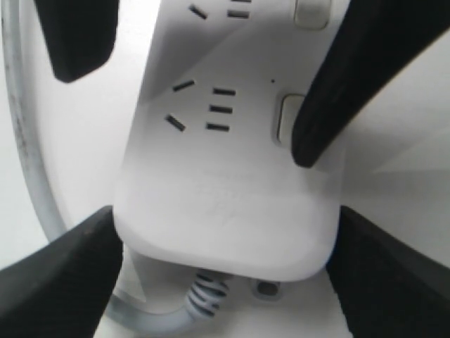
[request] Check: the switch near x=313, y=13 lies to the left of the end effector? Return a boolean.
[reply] false
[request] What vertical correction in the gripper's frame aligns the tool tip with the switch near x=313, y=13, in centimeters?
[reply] The TCP, moving up or down in the tool frame to center on the switch near x=313, y=13, needs to go 7 centimeters up.
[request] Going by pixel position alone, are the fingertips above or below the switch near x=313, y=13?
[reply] In the frame, the fingertips are below the switch near x=313, y=13.
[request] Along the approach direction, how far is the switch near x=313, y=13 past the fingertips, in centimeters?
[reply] The approach depth from the fingertips to the switch near x=313, y=13 is about 2 centimeters.
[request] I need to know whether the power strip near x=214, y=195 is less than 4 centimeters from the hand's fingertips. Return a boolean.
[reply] true
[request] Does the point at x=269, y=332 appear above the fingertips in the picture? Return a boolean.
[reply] False.
